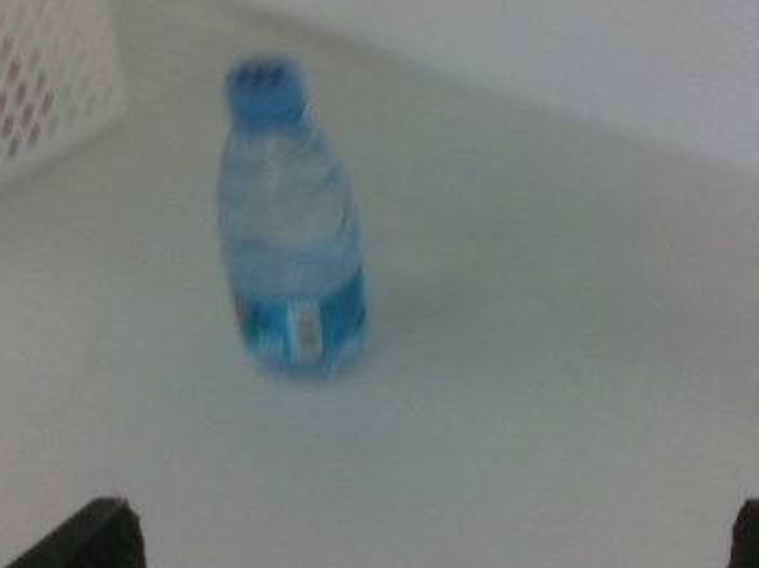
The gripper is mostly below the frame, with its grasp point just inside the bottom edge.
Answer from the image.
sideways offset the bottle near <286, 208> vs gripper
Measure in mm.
51 millimeters to the left
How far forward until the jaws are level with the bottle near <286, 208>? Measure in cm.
30.0 centimeters
